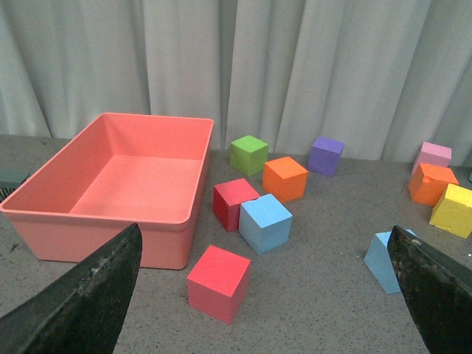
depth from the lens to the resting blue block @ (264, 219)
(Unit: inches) Roughly 17.0 in
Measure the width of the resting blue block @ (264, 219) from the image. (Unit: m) Roughly 0.084 m
